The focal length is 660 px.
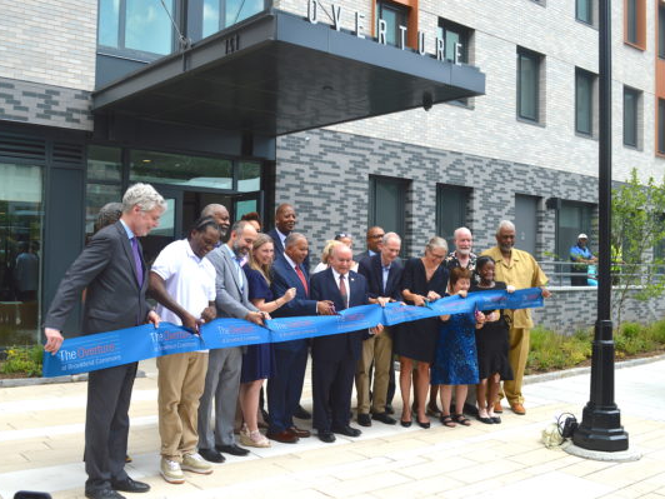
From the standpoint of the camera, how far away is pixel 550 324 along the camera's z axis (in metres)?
15.3

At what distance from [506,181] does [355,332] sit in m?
11.5

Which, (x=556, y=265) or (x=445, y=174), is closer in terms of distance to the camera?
(x=445, y=174)

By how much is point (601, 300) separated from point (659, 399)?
3517mm

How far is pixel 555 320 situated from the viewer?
15.5m

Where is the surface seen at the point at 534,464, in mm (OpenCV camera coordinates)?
(1821, 1940, 5954)

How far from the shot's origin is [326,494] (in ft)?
16.3

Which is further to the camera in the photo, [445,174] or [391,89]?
[445,174]

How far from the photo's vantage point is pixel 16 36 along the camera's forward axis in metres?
9.92

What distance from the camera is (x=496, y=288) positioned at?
297 inches

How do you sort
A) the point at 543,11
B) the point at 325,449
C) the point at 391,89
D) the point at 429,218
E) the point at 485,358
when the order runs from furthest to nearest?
1. the point at 543,11
2. the point at 429,218
3. the point at 391,89
4. the point at 485,358
5. the point at 325,449

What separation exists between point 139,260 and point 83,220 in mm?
6266

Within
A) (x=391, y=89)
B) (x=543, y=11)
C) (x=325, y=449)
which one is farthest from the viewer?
(x=543, y=11)

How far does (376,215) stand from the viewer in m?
14.4

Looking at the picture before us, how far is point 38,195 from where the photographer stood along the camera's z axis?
10.3 meters

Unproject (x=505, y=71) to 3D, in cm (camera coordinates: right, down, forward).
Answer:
(441, -452, 1679)

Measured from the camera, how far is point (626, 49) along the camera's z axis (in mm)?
21200

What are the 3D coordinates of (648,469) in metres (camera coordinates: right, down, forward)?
(2.82, 1.97, 5.93)

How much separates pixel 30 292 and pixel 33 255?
568 mm

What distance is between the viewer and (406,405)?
23.7 feet

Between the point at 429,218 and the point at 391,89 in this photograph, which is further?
the point at 429,218

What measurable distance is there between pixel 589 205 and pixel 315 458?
16495 mm

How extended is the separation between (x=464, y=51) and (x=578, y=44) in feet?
16.7
